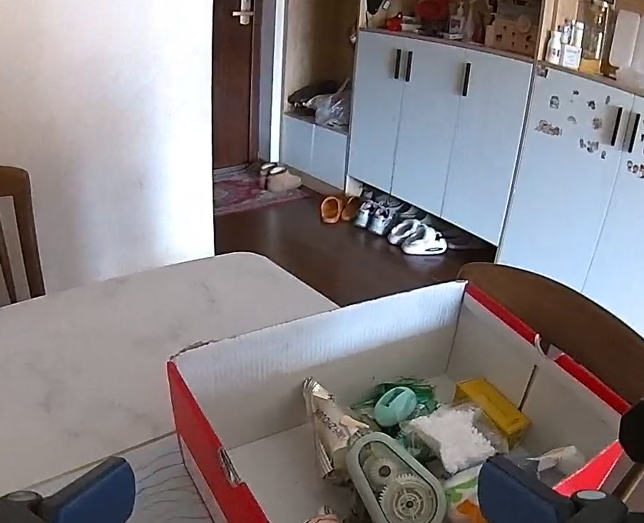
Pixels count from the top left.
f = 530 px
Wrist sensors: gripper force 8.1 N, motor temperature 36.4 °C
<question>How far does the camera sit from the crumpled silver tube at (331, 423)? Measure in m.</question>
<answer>0.388 m</answer>
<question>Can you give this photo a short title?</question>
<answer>Open box of odds and ends</answer>
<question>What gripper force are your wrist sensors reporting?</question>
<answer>8.1 N</answer>
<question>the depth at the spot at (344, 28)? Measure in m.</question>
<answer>2.969 m</answer>
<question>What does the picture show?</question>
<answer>An open cardboard box holding assorted small items sits by a pale tabletop, with cabinets, shoes and a door in the background.</answer>
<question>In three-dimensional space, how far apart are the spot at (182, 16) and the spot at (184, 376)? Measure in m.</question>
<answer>1.122 m</answer>
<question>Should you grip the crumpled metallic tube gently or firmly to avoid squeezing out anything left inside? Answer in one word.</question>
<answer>Gently</answer>
